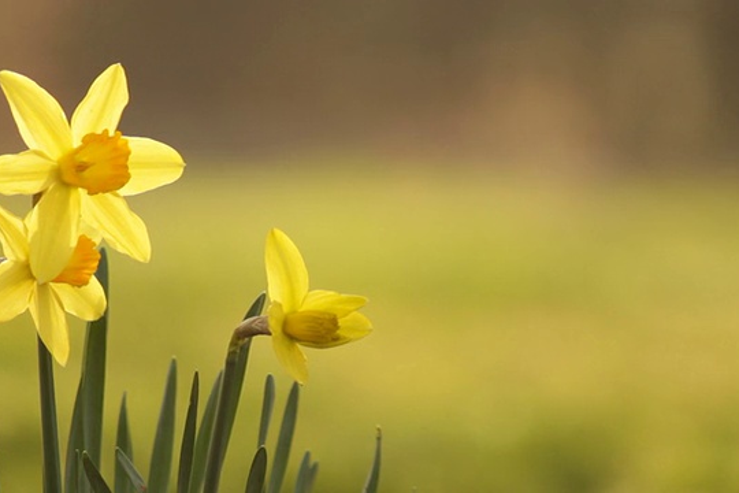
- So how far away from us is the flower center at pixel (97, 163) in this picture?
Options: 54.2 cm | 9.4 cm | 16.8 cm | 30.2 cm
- 54.2 cm
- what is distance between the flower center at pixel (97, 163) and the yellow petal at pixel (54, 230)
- 2.6 cm
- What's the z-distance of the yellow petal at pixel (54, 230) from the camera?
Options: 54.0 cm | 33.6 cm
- 54.0 cm
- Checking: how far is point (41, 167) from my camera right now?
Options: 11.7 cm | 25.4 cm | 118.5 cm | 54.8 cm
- 54.8 cm
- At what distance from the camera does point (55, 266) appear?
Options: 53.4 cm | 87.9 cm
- 53.4 cm
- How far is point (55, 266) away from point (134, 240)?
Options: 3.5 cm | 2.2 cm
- 3.5 cm
